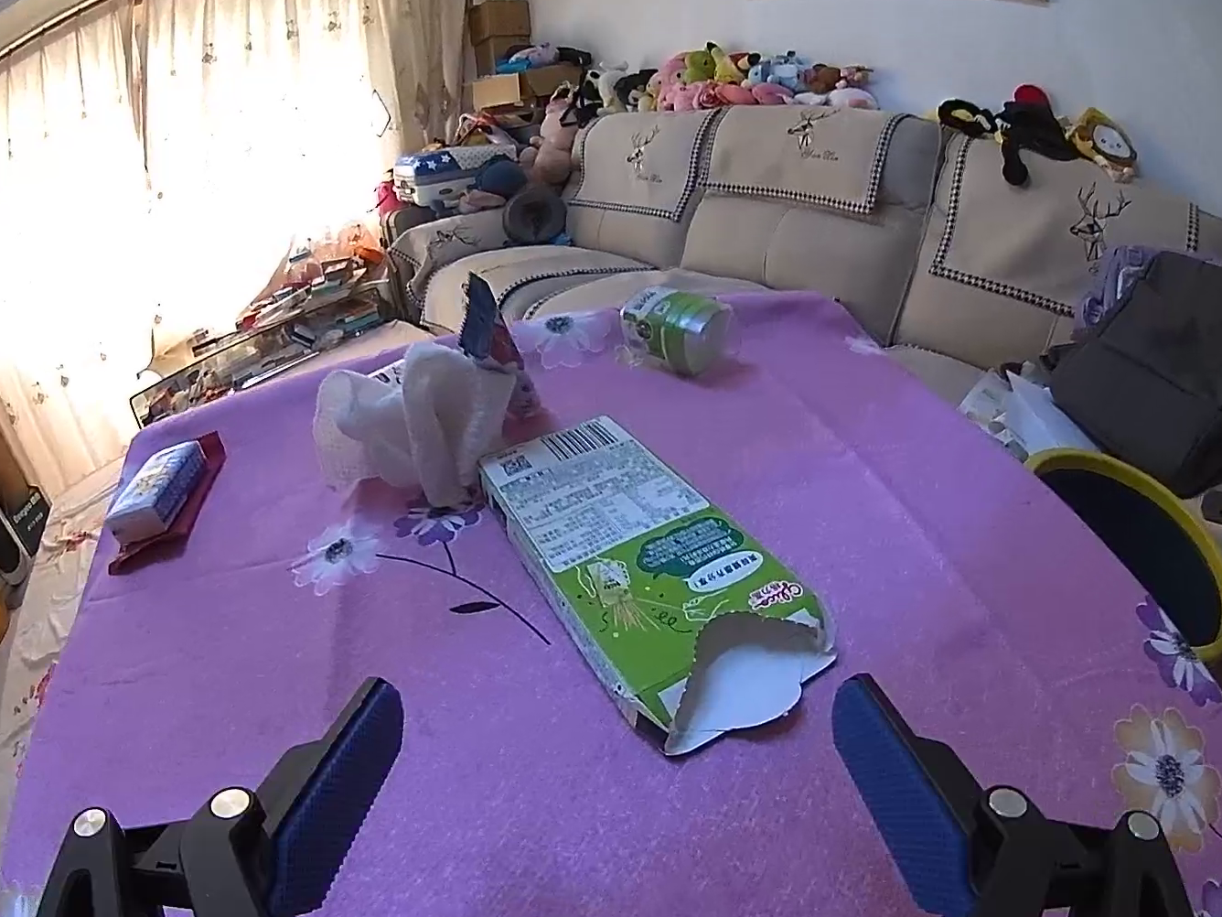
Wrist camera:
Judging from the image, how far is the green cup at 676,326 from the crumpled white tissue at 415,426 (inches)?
It's about 7.4 inches.
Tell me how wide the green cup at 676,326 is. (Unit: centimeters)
About 7.7 centimeters across.
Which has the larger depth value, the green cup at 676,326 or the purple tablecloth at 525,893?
The green cup, by depth.
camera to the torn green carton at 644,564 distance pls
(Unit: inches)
The torn green carton at 644,564 sits about 8.3 inches away.
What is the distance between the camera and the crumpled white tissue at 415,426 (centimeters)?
About 25.4 centimeters.
